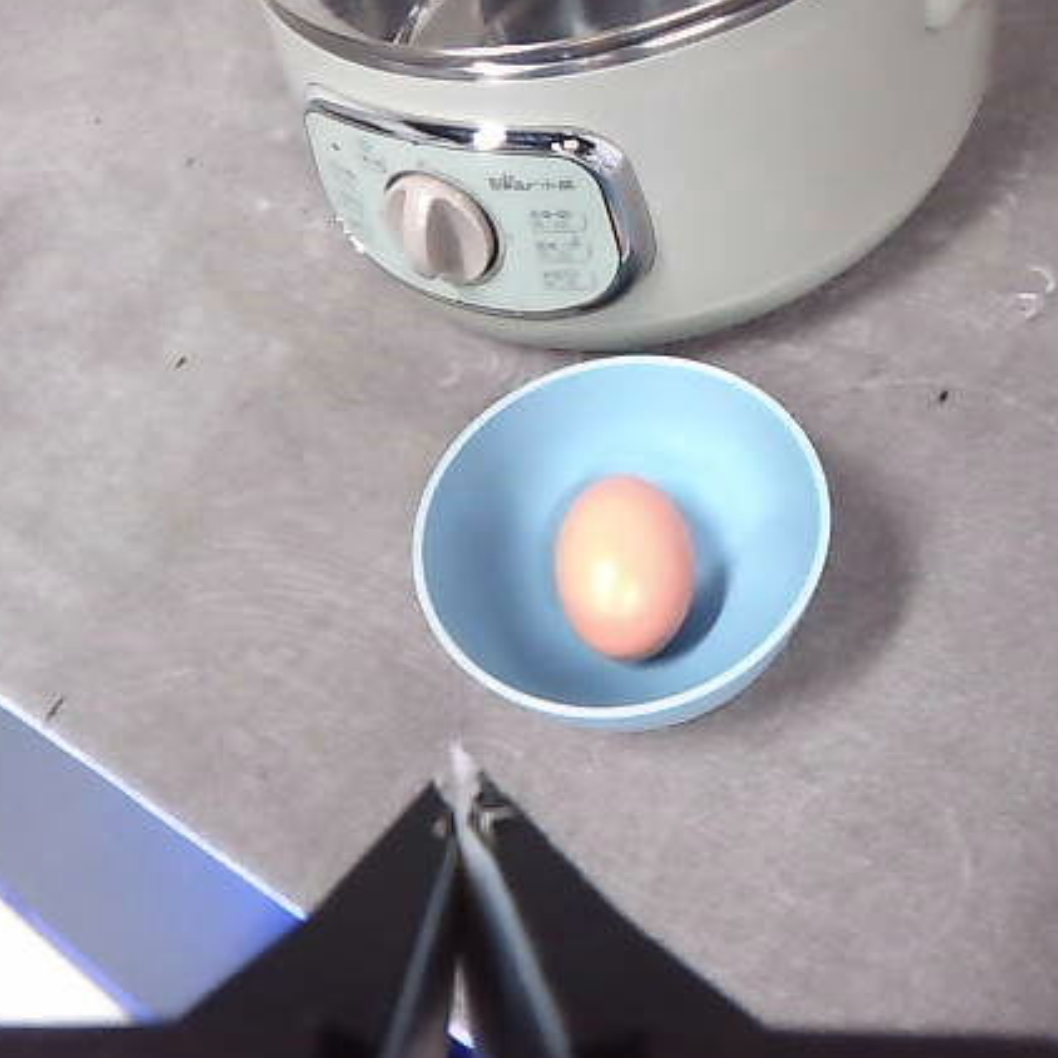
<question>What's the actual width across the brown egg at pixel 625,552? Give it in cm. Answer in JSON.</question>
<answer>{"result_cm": 4.2}</answer>
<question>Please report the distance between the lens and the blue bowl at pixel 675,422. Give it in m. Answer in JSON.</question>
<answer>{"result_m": 0.362}</answer>
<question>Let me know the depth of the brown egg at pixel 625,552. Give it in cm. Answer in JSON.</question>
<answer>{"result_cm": 33.9}</answer>
